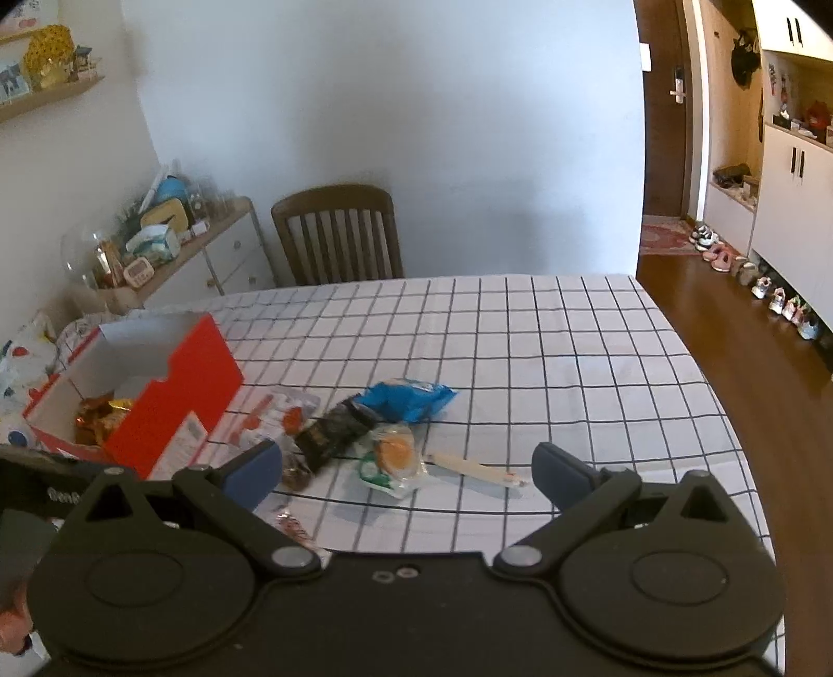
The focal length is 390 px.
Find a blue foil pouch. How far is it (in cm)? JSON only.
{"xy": [406, 398], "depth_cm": 34.0}
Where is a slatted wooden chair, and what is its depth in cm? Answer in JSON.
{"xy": [336, 234], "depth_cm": 118.5}
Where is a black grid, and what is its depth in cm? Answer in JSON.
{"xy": [547, 333], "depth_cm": 43.6}
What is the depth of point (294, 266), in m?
1.274
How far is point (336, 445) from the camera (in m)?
0.336
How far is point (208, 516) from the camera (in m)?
0.065
